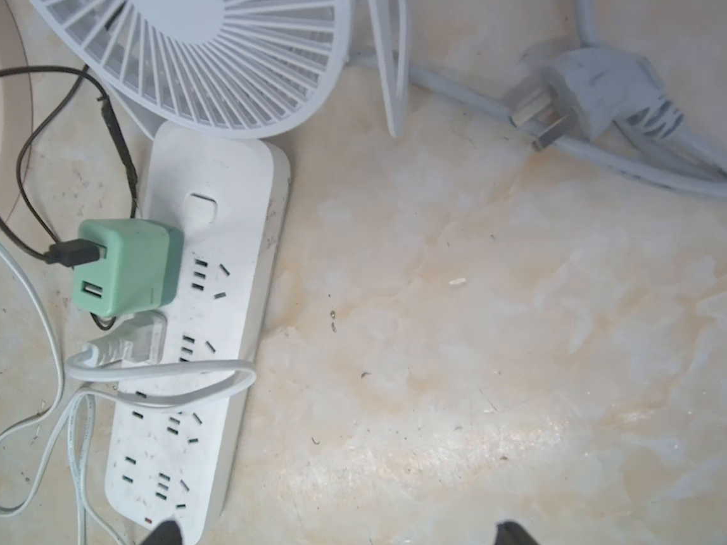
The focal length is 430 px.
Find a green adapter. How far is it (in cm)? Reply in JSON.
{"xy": [124, 271], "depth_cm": 19.3}
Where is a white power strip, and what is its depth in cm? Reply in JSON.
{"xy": [192, 344], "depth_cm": 23.5}
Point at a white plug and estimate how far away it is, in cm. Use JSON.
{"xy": [133, 344], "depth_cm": 22.1}
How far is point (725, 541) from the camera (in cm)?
19.8
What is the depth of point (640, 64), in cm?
17.2
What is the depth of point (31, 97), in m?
0.27
